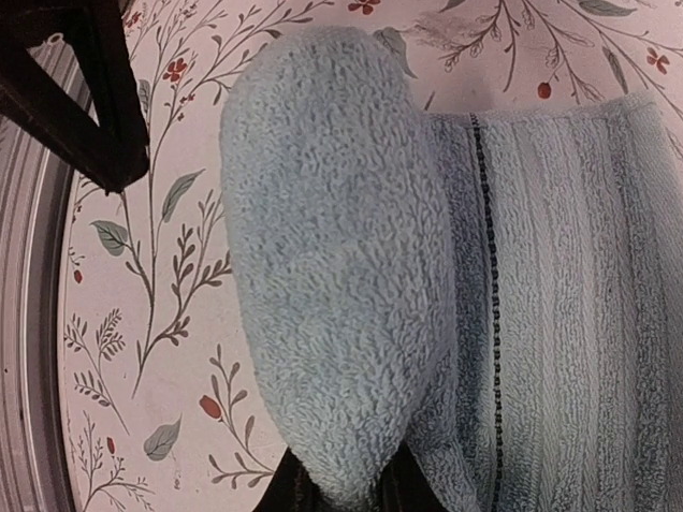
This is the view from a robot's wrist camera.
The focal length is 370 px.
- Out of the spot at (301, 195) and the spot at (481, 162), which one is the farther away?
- the spot at (481, 162)
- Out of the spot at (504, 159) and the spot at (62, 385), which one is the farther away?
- the spot at (62, 385)
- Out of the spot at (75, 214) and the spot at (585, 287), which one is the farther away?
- the spot at (75, 214)
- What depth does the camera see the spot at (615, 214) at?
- 9.3 cm
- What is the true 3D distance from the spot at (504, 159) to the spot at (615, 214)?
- 4.1 cm
